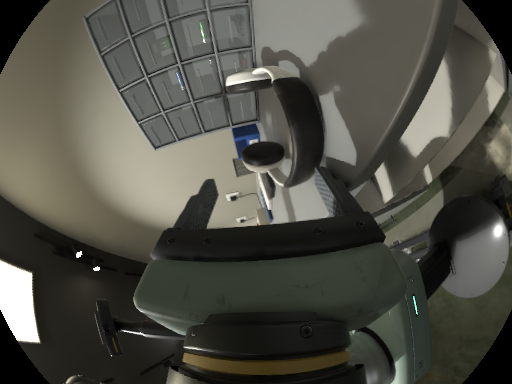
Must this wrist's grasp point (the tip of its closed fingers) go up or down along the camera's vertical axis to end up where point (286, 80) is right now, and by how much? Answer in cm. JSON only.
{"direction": "up", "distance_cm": 8.9}

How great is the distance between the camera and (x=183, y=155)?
68.8 cm

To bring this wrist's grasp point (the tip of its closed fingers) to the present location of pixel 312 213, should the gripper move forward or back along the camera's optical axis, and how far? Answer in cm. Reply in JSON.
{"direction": "forward", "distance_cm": 6.1}

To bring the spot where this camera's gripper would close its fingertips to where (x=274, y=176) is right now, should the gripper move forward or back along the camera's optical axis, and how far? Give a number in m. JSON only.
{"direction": "forward", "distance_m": 0.085}

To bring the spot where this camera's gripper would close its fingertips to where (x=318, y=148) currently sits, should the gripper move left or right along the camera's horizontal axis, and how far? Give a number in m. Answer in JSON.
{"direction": "right", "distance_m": 0.048}

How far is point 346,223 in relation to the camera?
2.72 inches

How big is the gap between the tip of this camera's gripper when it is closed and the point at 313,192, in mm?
77

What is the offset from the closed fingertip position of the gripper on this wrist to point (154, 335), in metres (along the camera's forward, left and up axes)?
(0.106, 0.271, -0.381)

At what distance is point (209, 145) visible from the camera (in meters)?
0.685

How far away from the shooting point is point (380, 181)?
0.494m

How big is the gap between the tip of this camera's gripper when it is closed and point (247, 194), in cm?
93.0

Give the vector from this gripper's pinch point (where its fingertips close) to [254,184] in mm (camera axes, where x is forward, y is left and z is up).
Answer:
(883, 18, 36)

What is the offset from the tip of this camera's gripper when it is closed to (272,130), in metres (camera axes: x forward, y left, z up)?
(0.160, -0.024, 0.112)

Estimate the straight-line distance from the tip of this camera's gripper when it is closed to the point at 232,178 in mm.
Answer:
786

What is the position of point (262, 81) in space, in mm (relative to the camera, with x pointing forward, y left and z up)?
(184, -8, 140)

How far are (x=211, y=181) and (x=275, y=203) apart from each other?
370 millimetres

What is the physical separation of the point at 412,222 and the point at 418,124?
783 mm

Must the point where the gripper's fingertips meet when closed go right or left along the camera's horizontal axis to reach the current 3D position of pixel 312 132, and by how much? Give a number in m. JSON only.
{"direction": "right", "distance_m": 0.040}

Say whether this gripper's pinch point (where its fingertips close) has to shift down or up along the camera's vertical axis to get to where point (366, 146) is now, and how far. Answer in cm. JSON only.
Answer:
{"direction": "up", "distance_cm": 1.9}

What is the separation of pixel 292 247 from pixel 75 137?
84.0 centimetres
